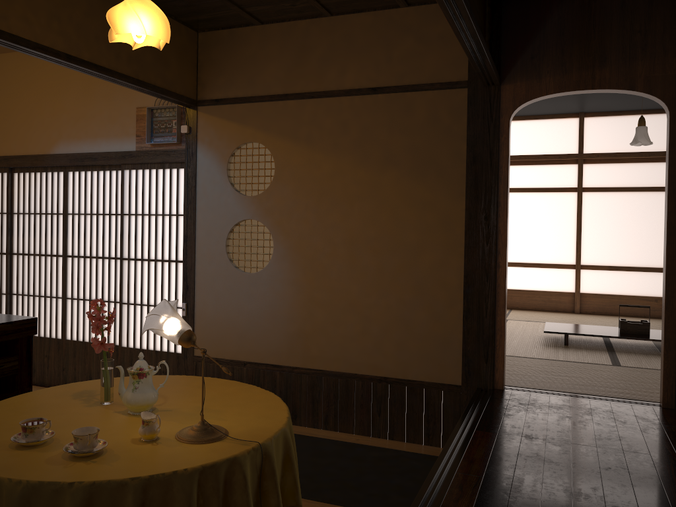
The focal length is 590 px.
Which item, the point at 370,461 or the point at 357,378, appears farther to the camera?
the point at 357,378

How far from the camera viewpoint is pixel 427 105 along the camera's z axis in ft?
13.2

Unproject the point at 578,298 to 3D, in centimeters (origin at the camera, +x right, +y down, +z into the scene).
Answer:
(310, 79, 754)

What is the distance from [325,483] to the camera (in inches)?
134

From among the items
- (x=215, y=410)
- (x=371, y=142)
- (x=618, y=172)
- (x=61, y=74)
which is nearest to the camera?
(x=215, y=410)

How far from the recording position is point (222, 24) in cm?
452

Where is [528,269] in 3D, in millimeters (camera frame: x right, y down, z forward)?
(3815, 663, 11721)

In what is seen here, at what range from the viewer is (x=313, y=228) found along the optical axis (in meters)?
4.34

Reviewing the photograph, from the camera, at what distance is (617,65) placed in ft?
11.8

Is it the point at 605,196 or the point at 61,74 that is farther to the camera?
the point at 605,196

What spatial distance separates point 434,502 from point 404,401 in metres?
1.85

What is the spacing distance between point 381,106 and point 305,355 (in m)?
1.90

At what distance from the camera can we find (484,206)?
388 centimetres

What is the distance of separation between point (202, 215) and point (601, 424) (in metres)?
3.16

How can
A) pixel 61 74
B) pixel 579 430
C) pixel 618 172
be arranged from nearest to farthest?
1. pixel 579 430
2. pixel 61 74
3. pixel 618 172

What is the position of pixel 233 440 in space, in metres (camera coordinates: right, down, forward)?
(-0.39, 0.75, 2.16)

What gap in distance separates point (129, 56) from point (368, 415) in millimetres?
2992

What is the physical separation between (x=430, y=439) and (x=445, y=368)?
20.1 inches

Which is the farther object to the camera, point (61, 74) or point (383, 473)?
point (61, 74)

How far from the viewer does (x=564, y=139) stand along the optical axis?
1163 cm

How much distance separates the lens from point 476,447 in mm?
2823

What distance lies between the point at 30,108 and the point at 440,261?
3989mm

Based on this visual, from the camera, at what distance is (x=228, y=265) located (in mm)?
4599
